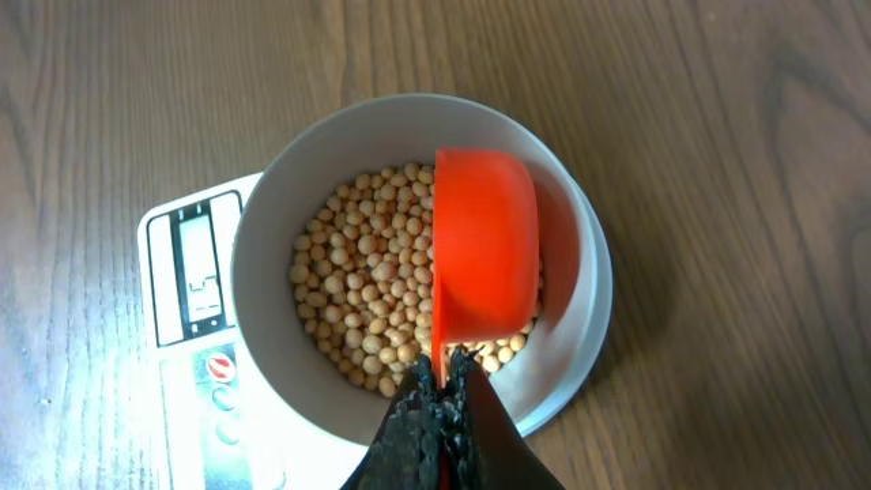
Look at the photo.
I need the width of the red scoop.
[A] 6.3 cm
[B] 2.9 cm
[B] 2.9 cm
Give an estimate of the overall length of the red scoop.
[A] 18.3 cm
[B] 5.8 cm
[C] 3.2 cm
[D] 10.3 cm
[B] 5.8 cm
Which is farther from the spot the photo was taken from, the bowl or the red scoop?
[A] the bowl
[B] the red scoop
[A] the bowl
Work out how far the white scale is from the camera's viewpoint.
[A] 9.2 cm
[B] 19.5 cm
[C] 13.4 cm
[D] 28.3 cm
[B] 19.5 cm
